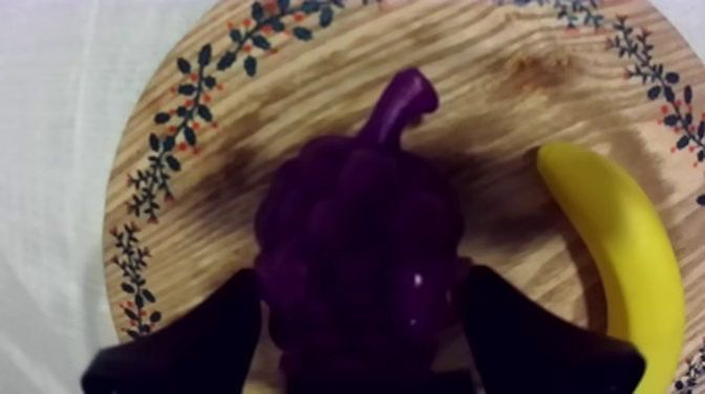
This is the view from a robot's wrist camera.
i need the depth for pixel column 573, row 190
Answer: 12.6 cm
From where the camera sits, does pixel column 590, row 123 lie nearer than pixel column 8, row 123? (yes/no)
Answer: yes
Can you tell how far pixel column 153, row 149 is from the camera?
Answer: 16.0 cm
